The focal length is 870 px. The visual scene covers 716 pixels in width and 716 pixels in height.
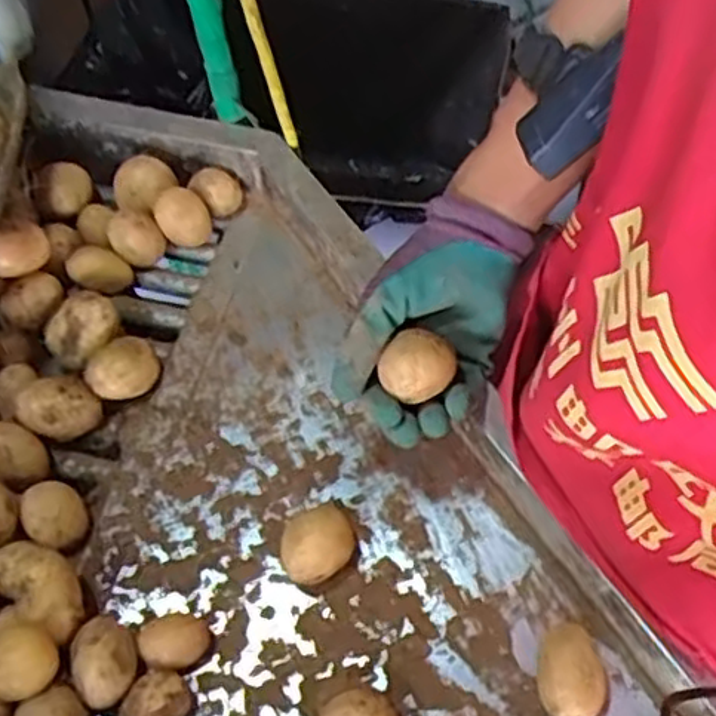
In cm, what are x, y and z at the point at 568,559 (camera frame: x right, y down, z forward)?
(12.4, 11.8, 51.0)

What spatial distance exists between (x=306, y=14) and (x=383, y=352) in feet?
1.626

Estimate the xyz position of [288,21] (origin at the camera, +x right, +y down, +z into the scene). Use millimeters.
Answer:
(-68, -327, 838)

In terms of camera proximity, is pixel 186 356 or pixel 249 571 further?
pixel 186 356

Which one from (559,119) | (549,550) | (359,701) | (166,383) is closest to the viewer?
(559,119)

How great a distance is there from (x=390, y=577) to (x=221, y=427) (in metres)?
0.151

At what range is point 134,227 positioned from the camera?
624 mm

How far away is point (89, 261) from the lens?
2.045 ft

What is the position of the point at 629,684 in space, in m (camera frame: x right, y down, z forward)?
(0.154, 0.185, 0.493)

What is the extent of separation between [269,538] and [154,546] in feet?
0.232

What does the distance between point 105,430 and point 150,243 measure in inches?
5.59

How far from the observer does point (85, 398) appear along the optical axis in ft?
1.870

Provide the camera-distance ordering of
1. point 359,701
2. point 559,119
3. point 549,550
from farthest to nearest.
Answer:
point 549,550 → point 359,701 → point 559,119

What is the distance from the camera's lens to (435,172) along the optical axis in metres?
0.727

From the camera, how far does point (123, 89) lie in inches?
34.31

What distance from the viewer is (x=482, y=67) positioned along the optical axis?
786mm

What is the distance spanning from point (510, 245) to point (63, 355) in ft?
1.033

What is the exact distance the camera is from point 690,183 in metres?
0.248

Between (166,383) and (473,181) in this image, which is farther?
(166,383)

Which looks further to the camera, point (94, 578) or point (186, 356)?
point (186, 356)

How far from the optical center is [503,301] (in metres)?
0.500

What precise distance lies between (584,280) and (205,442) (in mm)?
315

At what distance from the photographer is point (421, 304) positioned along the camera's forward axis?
19.05 inches
